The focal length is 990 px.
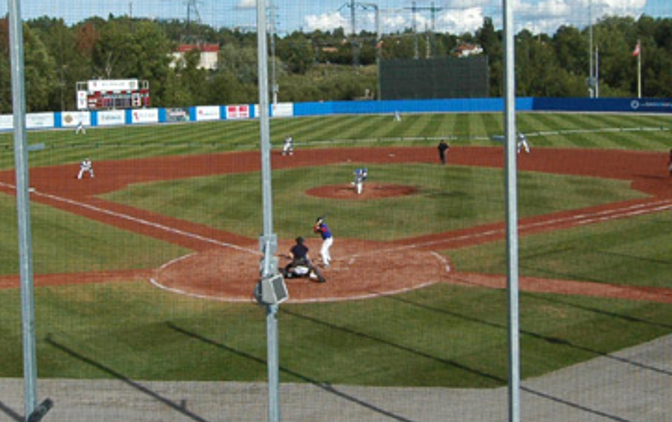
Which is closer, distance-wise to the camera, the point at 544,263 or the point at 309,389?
the point at 309,389

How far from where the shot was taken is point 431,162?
147ft

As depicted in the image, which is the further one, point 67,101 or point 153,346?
point 153,346

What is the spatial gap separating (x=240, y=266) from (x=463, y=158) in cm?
2258

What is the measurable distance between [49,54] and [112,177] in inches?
1156

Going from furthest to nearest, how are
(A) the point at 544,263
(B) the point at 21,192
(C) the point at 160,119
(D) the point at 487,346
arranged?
(C) the point at 160,119 > (A) the point at 544,263 > (D) the point at 487,346 > (B) the point at 21,192

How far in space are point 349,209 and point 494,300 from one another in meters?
12.4

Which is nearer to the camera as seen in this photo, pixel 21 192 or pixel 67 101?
pixel 21 192

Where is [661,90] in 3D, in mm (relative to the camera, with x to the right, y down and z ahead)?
(4490, -1660, 13550)

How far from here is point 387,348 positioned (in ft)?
59.2

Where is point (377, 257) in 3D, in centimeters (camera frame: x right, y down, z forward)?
(110, 122, 2584)

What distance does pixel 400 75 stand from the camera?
33515mm

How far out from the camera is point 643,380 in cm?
1571

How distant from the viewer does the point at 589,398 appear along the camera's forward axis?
48.7 feet

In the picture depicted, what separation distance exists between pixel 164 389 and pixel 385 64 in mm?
18104

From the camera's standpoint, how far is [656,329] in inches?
734

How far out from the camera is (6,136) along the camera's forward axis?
33.7 metres

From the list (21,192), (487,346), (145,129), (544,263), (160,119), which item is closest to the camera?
(21,192)

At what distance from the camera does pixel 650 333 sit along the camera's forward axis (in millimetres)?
18420

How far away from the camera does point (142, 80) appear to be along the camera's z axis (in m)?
14.9

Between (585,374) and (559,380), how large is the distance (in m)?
0.54

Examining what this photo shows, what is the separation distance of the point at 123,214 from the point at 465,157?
1914cm

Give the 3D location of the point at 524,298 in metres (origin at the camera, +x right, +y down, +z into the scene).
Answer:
(4.07, 1.88, 21.24)
